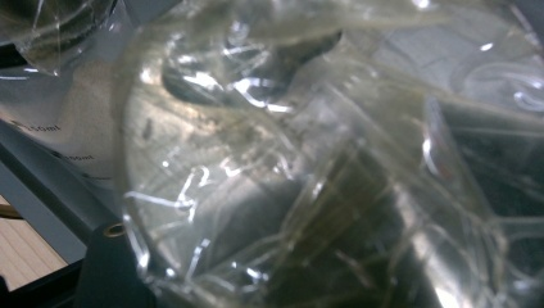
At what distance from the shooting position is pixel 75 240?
12.0 cm

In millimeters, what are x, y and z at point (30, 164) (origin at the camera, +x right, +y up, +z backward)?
(-129, -5, -149)

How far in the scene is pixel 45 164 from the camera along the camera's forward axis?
5.89 inches

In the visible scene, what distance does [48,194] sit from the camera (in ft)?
0.457

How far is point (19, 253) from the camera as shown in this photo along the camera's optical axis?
234 millimetres

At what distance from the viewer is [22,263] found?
0.230 meters

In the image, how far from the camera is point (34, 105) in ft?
0.305

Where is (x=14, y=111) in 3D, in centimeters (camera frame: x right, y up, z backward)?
(-8.6, 1.5, -9.3)

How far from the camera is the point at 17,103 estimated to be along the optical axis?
0.090 metres

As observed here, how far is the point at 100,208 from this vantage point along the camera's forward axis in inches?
5.31

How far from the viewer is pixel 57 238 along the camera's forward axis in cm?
12.1
